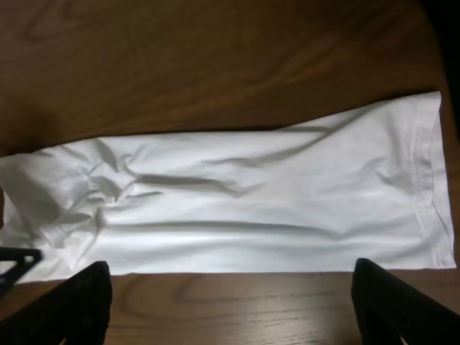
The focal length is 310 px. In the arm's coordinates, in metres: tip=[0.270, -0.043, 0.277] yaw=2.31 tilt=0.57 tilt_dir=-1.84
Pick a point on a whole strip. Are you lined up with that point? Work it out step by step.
Whole strip: pixel (232, 200)
Going straight down, the gripper lands at: (309, 212)
Offset right in the image ≈ -0.095 m
Offset up in the image ≈ 0.012 m
Image right, in the arm's axes = (cos(yaw), sin(yaw)) = (cos(2.31), sin(2.31)) = (-0.674, 0.739)
Image up, in the arm's axes = (-sin(yaw), cos(yaw)) = (-0.739, -0.674)
Move = offset right × image right + offset up × image up = -0.095 × (-0.674, 0.739) + 0.012 × (-0.739, -0.674) = (0.055, -0.078) m
New position = tip + move = (0.270, -0.043) + (0.055, -0.078) = (0.325, -0.121) m
Length of the move = √(0.055² + (-0.078)²) = 0.095 m
Lined up (within 0.02 m)? 0.095 ≥ 0.02, so no
